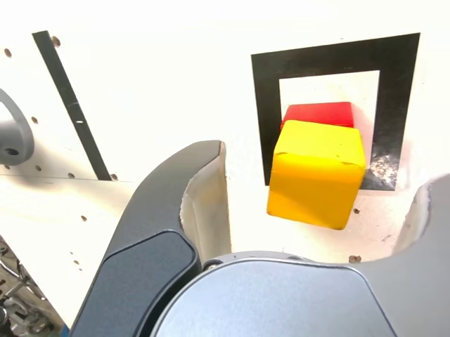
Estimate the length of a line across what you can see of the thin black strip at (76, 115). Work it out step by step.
Physical size ≈ 14.9 cm
Edge pixels: (39, 32), (105, 180)
Size in pixels = √((105 - 39)² + (180 - 32)²) = 162 px
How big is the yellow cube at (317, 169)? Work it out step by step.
Physical size ≈ 5.4 cm
Edge pixels: (309, 223), (325, 124)
Size in pixels = √((325 - 309)² + (223 - 124)²) = 100 px
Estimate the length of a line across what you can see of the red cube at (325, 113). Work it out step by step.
Physical size ≈ 4.0 cm
Edge pixels: (286, 113), (353, 114)
Size in pixels = √((353 - 286)² + (114 - 113)²) = 67 px
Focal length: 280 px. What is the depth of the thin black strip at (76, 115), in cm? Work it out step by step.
Distance from the camera = focal length · physical size / size in pixels = 280 · 14.9 / 162 = 25.8 cm
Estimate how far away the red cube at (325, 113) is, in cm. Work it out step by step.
Distance from the camera = focal length · physical size / size in pixels = 280 · 4.0 / 67 = 16.7 cm
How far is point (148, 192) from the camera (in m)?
0.09
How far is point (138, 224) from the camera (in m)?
0.08
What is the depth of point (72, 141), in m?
0.29
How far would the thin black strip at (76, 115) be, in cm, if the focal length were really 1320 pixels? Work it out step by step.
Distance from the camera = focal length · physical size / size in pixels = 1320 · 14.9 / 162 = 121.4 cm
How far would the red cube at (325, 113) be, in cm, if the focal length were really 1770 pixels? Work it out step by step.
Distance from the camera = focal length · physical size / size in pixels = 1770 · 4.0 / 67 = 105.7 cm
